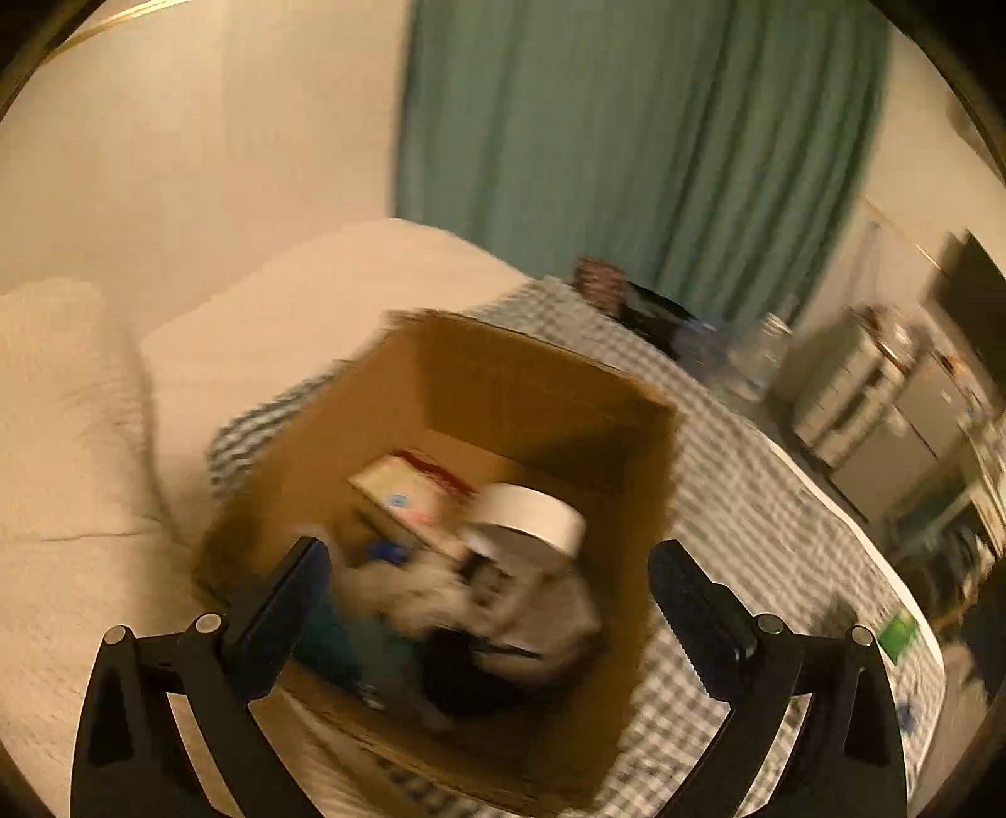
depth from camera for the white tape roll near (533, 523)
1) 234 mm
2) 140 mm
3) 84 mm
1
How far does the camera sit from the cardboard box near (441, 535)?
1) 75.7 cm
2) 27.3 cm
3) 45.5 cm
2
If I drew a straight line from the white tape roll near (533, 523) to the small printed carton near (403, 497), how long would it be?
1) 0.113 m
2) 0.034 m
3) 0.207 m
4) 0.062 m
1
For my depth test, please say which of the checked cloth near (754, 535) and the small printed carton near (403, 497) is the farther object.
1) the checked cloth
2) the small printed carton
1
